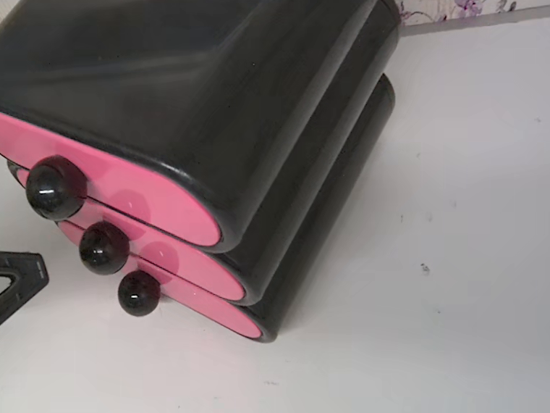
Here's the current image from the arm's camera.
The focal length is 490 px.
[request] How far back from the lens is pixel [176, 65], in inches? Tell me briefly.
[reply] Around 8.5 in.
[request] Would you say pixel [434, 407] or pixel [459, 145] is farther from the camera? Tell me briefly.
[reply] I think pixel [459, 145].
[request] Pixel [234, 240] and pixel [459, 145]: distance, in inches? Tell me briefly.
[reply] Roughly 9.8 in.
[request] Is pixel [102, 138] in excess of 4 in from the lens? (Y/N)
[reply] Y.
[request] Need depth of pixel [441, 145] from the camera. (in inches) Tell me briefly.
[reply] Maybe 15.9 in.
[request] What is the Euclidean distance between pixel [434, 407] and pixel [176, 65], in inches? Tell me briefly.
[reply] Roughly 9.2 in.
